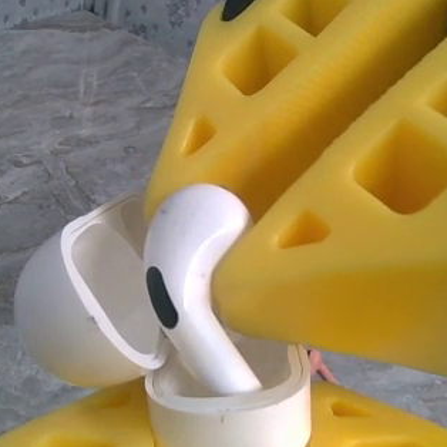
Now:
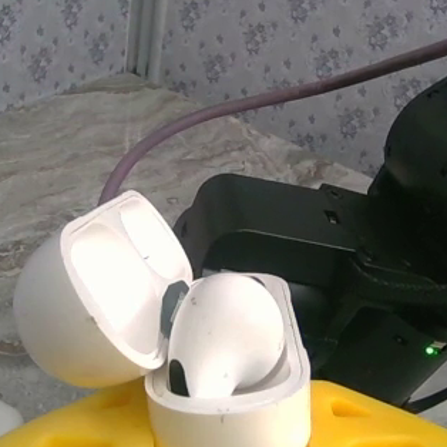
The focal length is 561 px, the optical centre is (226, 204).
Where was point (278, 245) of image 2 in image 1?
moved
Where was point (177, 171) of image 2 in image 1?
[135, 119]
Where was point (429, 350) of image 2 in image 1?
moved
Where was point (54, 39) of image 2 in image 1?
out of view
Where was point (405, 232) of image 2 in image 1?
moved
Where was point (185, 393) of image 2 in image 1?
moved
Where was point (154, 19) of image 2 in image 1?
out of view
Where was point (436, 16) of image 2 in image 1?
out of view
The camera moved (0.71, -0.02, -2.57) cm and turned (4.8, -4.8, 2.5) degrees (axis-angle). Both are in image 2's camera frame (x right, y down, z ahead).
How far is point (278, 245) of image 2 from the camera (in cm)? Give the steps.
Match in image 1: it moved, so can't triangulate
Estimated depth ≈ 18.9 cm
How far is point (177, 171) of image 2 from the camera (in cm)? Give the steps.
Match in image 1: (135, 119)
Lens distortion: small
With the camera's turn undone = (135, 119) rotated by (-4.8, 4.8, -2.5) degrees = (181, 170)
Parallax in x = 181 - 177 = 4 px, too small to triangulate
Estimated depth ≈ 65.3 cm
